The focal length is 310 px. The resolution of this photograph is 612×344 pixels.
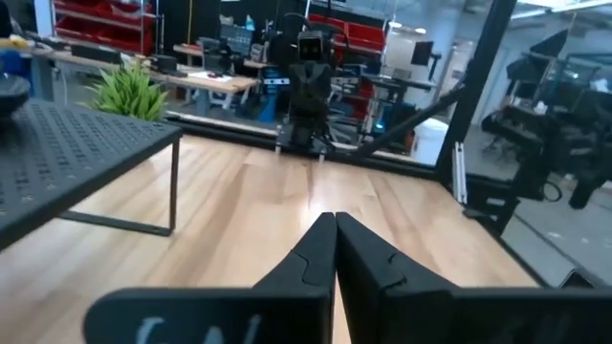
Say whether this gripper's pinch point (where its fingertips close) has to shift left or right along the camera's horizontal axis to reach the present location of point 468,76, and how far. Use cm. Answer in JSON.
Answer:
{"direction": "right", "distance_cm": 34.8}

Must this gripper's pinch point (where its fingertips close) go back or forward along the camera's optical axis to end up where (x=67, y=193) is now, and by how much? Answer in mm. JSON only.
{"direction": "forward", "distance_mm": 72}

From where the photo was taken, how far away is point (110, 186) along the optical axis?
45.6cm

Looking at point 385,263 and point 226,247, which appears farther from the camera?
point 226,247

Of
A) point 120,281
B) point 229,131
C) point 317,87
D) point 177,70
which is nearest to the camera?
point 120,281

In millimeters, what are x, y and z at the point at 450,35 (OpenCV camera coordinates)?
(1825, -1787, 3936)

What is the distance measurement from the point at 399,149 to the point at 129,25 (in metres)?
4.498

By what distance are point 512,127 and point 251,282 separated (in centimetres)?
89.5

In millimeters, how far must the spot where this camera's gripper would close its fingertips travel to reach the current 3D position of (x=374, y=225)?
416

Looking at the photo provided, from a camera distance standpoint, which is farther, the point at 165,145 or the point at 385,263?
the point at 165,145

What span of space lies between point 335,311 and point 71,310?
239 millimetres

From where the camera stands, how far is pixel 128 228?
0.373 metres

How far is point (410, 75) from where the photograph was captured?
161.17 inches

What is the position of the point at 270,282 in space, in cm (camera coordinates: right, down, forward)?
(-0.8, 2.1, 6.1)

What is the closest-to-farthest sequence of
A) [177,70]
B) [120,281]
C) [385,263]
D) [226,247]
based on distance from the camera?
[385,263]
[120,281]
[226,247]
[177,70]

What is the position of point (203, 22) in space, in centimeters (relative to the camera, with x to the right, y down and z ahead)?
(-135.9, -197.4, 397.1)

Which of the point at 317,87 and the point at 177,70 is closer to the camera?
the point at 317,87

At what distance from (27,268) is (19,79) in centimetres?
17.6

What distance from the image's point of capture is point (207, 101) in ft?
7.374

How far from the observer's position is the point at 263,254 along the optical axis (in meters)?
0.382

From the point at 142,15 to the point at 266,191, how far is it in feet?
14.689

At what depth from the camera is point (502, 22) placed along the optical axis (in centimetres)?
64.0

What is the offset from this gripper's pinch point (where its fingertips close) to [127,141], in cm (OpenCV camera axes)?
(-17.0, -4.8, 16.2)

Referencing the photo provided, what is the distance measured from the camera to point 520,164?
2.657ft

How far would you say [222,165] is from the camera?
2.001 ft

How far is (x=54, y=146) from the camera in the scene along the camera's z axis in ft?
0.764

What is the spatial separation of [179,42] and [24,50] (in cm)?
222.0
